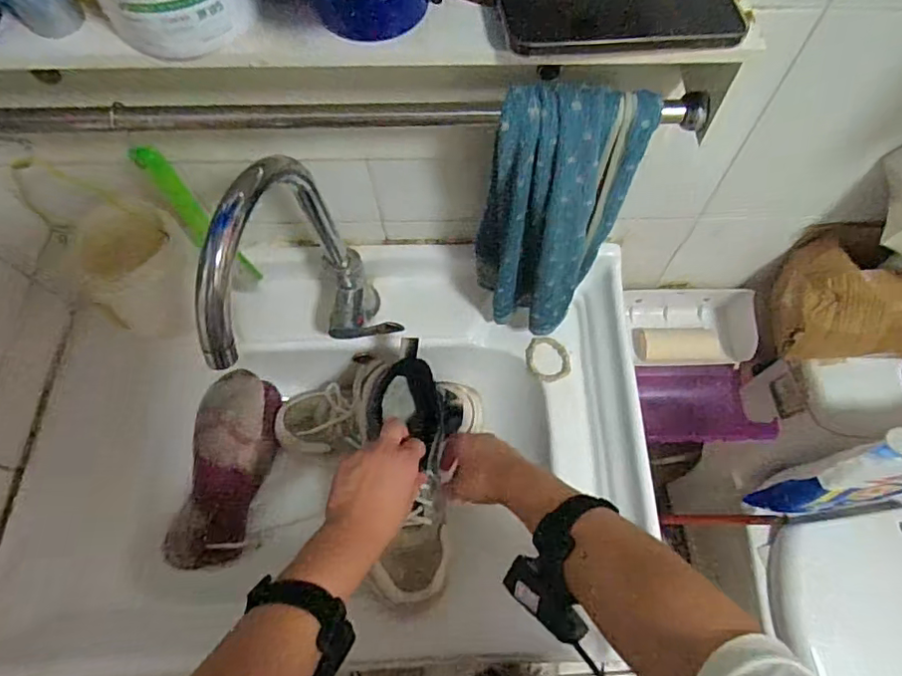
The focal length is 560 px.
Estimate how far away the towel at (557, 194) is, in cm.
55.6
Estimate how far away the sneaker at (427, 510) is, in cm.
63.1
